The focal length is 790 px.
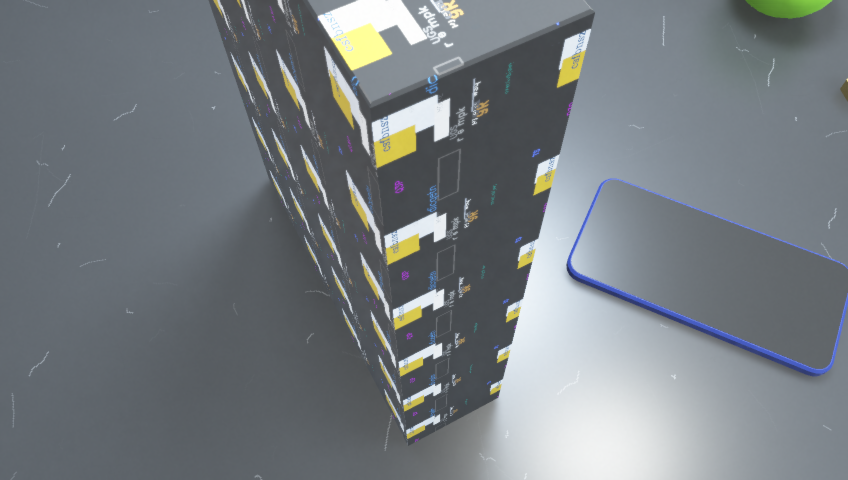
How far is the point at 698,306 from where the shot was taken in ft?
1.50

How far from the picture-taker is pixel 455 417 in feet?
1.40

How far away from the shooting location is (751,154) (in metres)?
0.52

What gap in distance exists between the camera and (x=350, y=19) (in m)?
0.18

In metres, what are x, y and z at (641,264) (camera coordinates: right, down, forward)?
(0.130, 0.015, 0.469)

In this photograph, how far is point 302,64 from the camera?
217mm

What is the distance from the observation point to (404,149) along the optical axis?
0.18 meters

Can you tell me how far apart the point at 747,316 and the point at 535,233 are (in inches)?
9.49

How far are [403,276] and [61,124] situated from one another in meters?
0.39

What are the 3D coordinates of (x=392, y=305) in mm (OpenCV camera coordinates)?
(-10, 22, 258)

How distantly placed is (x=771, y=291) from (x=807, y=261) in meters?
0.03

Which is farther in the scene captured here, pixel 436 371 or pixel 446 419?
pixel 446 419

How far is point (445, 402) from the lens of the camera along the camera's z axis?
39.1 centimetres

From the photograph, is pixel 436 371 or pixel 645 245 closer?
pixel 436 371

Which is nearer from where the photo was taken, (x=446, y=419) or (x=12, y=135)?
(x=446, y=419)

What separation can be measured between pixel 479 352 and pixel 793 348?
20.6cm

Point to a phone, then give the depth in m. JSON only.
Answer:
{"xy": [713, 275], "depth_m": 0.465}

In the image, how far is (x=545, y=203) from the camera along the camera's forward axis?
9.92 inches
